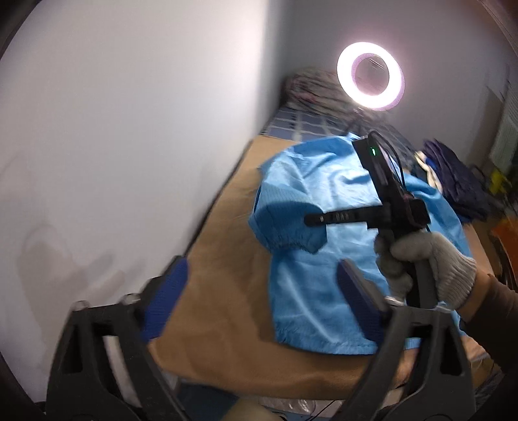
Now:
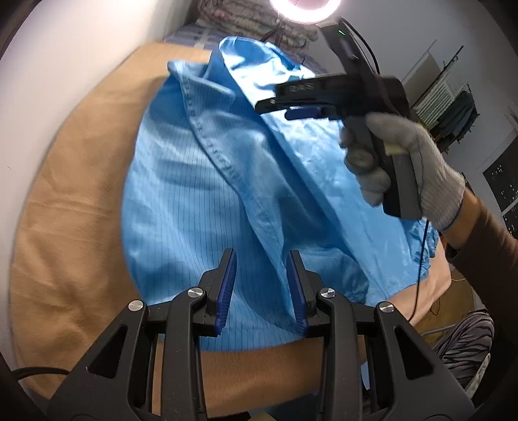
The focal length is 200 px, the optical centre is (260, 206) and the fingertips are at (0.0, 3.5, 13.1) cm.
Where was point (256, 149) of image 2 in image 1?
[340, 239]
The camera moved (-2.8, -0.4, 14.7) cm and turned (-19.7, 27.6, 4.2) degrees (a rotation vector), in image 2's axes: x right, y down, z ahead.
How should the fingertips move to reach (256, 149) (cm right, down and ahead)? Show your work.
In image 1: (340, 239)
Lens distortion: too large to triangulate
Depth ~ 21.6 cm
Right of the camera ~ -0.4 cm
Down from the camera ~ -6.4 cm
From the fingertips = (right, down, depth) - fingertips = (-0.4, -6.4, 21.6) - (0.0, 3.5, 13.1) = (-0.4, -9.9, 8.5) cm
Is that point where the fingertips would close? no
